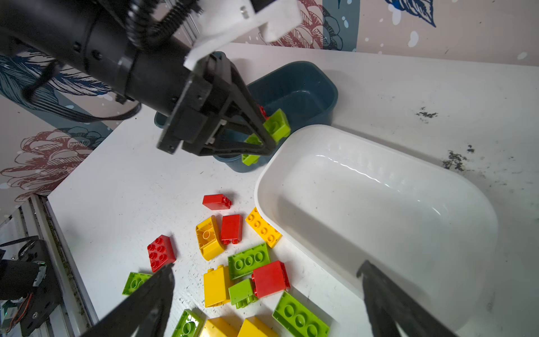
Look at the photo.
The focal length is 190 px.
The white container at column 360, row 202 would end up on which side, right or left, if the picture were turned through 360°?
Right
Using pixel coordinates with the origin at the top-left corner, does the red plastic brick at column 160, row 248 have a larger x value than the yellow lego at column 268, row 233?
No
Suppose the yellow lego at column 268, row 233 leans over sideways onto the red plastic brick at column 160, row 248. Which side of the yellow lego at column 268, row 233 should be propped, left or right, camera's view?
Left
